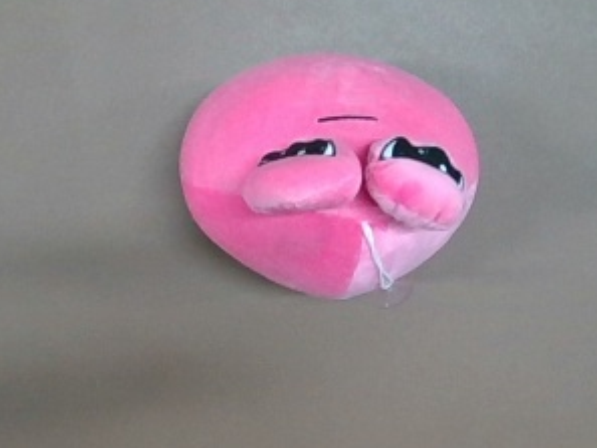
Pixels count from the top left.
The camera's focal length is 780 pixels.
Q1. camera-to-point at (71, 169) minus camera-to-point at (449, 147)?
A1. ~98 millimetres.

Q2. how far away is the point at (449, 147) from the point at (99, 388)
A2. ~325 millimetres.

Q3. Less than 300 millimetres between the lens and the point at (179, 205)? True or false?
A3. False.

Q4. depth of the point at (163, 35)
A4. ~562 millimetres.

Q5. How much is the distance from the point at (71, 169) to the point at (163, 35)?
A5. ~119 millimetres.

